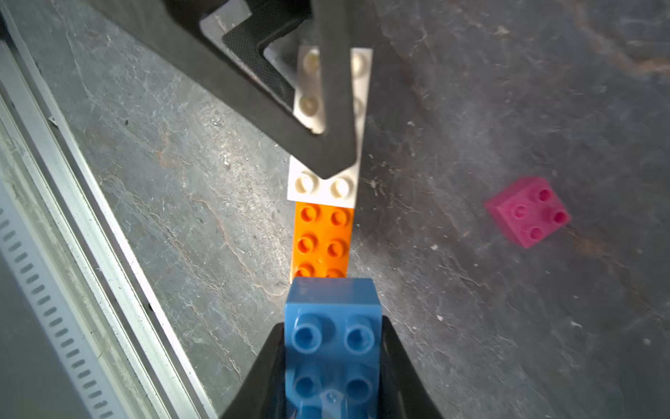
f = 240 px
**20 centimeters — is pixel (325, 204) closer than that to the camera?**
Yes

**Who's farther from the camera here, the light blue brick at pixel (333, 313) or the loose pink brick at pixel (528, 212)?**
The loose pink brick

**How far is pixel (176, 405) from me, looking through this camera? Round it.**
23 centimeters

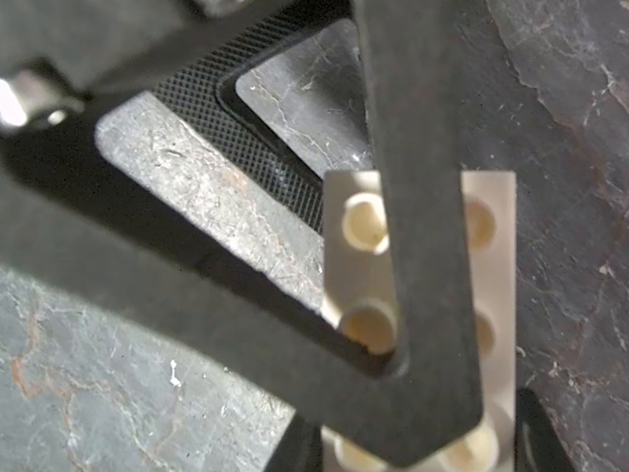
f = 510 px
**30 centimeters — is pixel (273, 253) closer than that to the camera?**
Yes

**Who's farther from the camera here, pixel (4, 363) or pixel (563, 205)?**
Pixel (4, 363)

**How far is pixel (543, 201) from me, looking through this camera? Round it.**
15 centimeters

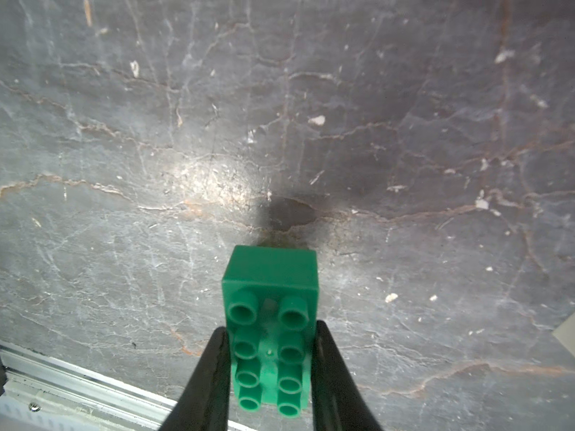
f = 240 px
**3 centimeters — is pixel (351, 383) closer than that to the camera?**
No

**Who's farther from the camera here, pixel (53, 349) or the dark green brick at pixel (271, 269)?**
Pixel (53, 349)

**How far is pixel (243, 155) from me, looking through this camera? Round it.**
10 centimeters

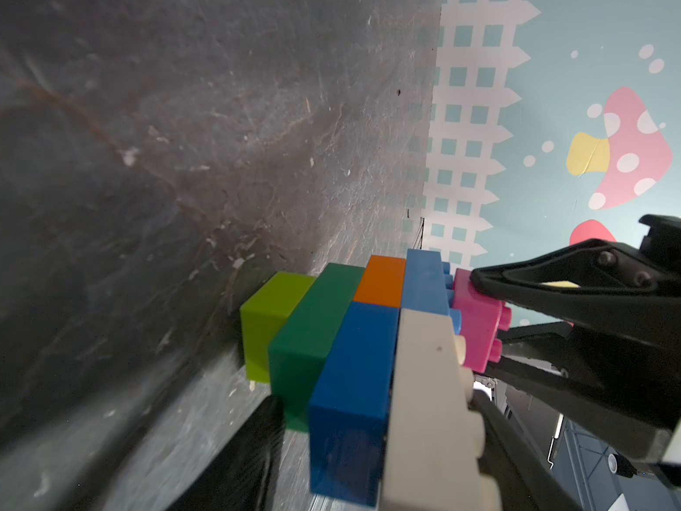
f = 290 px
**7 centimeters — is the heart at pixel (336, 337) closer than that to the camera?**
No

**Who's farther from the camera here, pixel (55, 16) or pixel (147, 328)?**
Pixel (147, 328)

**How far is pixel (492, 133) from me, looking through this camera? Round it.**
53 centimeters

